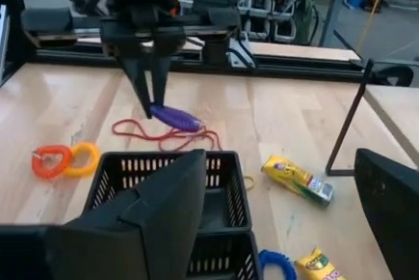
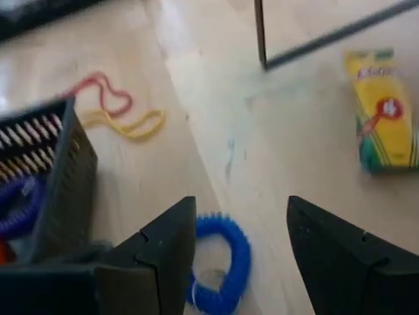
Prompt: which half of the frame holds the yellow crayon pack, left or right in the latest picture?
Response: Right.

